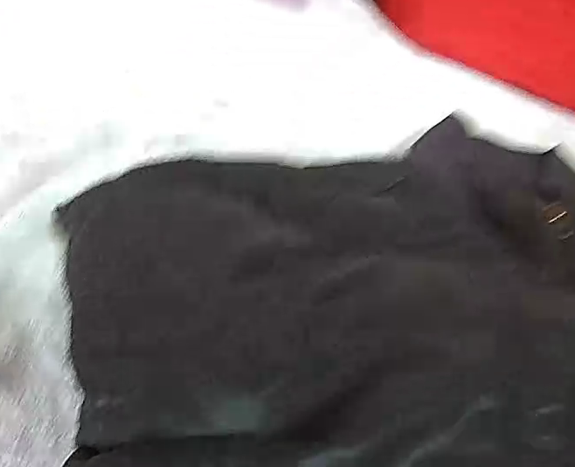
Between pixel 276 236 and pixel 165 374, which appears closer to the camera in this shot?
pixel 165 374

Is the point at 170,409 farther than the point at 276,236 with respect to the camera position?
No

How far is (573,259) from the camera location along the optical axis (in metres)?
0.300

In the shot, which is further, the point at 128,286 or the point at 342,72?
the point at 342,72

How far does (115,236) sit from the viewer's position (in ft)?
0.676

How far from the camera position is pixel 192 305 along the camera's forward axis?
0.182 m

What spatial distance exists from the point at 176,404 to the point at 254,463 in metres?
0.030

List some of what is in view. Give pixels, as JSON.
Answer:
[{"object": "large black jacket", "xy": [416, 353]}]

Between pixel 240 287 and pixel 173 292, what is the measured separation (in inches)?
0.95

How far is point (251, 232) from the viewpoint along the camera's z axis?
0.707 feet

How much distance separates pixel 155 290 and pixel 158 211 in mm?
44

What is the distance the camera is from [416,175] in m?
0.329

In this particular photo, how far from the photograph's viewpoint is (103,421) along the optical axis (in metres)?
0.147

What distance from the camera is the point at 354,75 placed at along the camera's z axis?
49.2 centimetres

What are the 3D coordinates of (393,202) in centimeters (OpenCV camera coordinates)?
(5.7, -1.8, 28.8)

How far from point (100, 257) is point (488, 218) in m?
0.217

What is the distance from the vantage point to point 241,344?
0.169 metres

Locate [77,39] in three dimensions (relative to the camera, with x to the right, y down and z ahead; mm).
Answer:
(-183, -187, 443)
